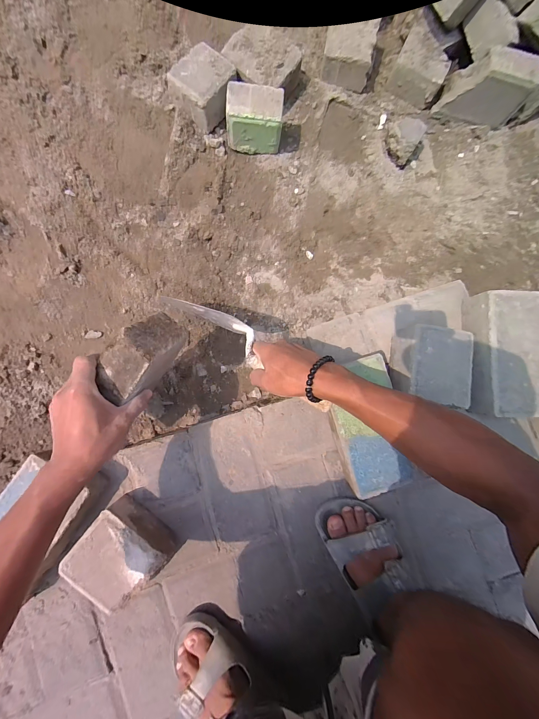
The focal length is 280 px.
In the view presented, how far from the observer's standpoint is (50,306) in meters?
0.526

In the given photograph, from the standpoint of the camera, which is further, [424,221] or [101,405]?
[424,221]

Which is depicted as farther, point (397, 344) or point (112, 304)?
point (112, 304)

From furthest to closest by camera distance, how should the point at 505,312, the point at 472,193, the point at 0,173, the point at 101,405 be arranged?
1. the point at 472,193
2. the point at 0,173
3. the point at 505,312
4. the point at 101,405

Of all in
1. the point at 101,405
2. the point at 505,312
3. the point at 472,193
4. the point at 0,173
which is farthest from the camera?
the point at 472,193

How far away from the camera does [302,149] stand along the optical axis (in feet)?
1.922

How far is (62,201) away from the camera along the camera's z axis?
53.2 cm

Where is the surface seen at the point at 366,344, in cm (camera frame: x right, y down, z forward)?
(17.6, -2.7, 50.4)

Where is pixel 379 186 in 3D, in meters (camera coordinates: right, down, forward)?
(0.232, -0.366, 0.586)

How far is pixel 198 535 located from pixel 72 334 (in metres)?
0.430

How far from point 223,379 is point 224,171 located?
0.425 m

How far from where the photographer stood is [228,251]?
0.563 m

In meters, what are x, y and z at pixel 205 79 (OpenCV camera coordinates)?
(-0.117, -0.510, 0.506)

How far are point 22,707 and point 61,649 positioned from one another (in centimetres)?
9.3

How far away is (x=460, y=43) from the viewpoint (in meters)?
0.552

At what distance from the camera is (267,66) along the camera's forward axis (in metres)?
0.521

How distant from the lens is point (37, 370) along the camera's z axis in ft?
1.678

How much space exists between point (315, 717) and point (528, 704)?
260 millimetres

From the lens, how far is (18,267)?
1.745 ft

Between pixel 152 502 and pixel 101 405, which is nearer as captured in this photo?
pixel 101 405

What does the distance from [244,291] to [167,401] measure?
26.0 cm

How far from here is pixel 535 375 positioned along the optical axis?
0.450 meters

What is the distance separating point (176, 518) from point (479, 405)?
0.542 m
